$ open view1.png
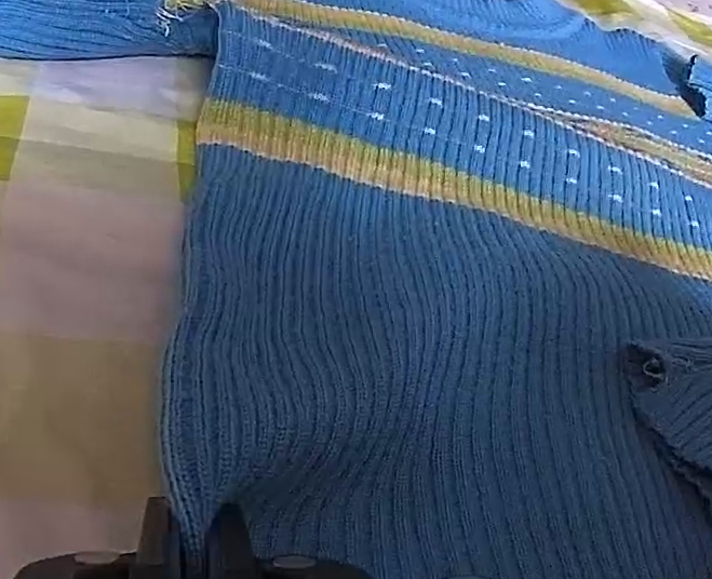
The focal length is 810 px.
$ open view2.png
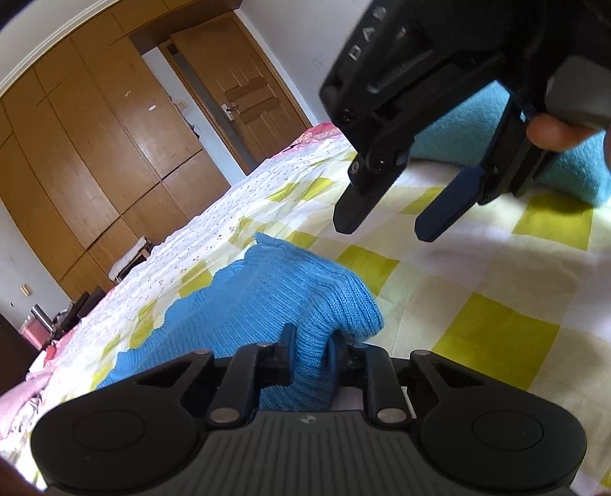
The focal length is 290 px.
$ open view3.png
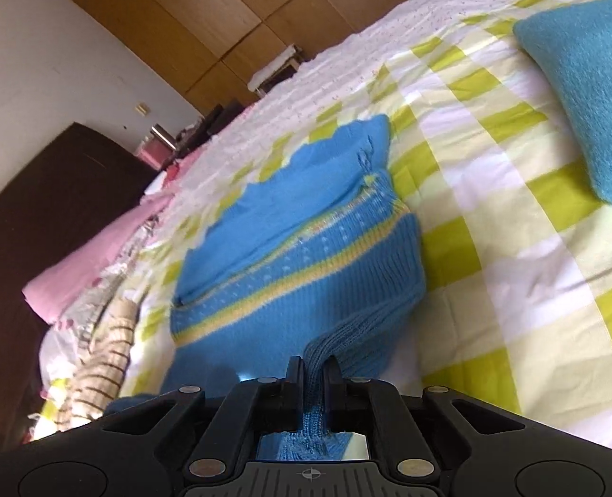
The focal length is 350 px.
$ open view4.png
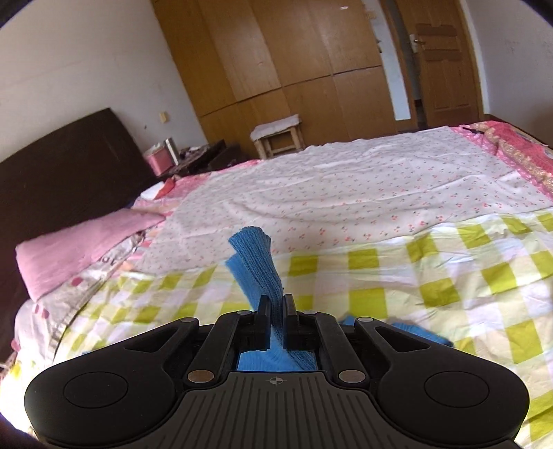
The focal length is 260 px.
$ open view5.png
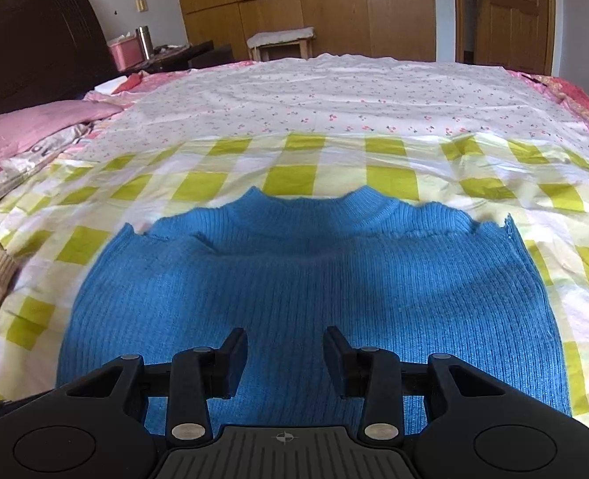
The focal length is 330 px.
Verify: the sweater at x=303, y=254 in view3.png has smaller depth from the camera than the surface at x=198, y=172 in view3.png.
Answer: Yes
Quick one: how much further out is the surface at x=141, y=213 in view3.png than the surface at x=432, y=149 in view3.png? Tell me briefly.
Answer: The surface at x=141, y=213 in view3.png is farther by 0.90 meters.
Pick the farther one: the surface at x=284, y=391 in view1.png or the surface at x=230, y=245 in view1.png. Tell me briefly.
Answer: The surface at x=230, y=245 in view1.png is the more distant one.
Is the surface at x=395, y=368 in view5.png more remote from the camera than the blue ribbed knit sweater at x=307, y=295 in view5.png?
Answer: No
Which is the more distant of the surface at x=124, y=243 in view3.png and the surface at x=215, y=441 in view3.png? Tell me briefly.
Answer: That would be the surface at x=124, y=243 in view3.png.
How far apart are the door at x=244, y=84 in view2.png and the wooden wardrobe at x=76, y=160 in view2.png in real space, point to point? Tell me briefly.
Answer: approx 1.74 meters
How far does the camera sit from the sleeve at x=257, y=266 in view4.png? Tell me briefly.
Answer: The depth is 0.16 meters.
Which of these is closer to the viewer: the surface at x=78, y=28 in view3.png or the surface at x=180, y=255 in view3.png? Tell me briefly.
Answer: The surface at x=180, y=255 in view3.png sits closer.
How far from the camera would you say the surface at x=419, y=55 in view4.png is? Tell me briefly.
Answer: Its depth is about 1.66 meters.
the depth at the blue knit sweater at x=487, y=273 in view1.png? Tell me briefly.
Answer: Looks like 0.27 meters.
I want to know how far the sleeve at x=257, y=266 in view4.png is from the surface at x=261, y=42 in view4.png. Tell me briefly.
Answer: Around 2.17 meters, point to point.
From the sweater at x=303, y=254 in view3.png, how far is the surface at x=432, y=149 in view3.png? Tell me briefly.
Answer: Looks like 0.17 meters.
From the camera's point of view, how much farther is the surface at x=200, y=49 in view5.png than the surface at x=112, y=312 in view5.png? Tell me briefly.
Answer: 1.25 meters more distance.
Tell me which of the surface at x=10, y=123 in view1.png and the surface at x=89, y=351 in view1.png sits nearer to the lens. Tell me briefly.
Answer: Should be the surface at x=89, y=351 in view1.png.
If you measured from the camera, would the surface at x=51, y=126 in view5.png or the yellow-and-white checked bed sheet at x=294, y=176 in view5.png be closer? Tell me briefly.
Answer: The yellow-and-white checked bed sheet at x=294, y=176 in view5.png, it seems.
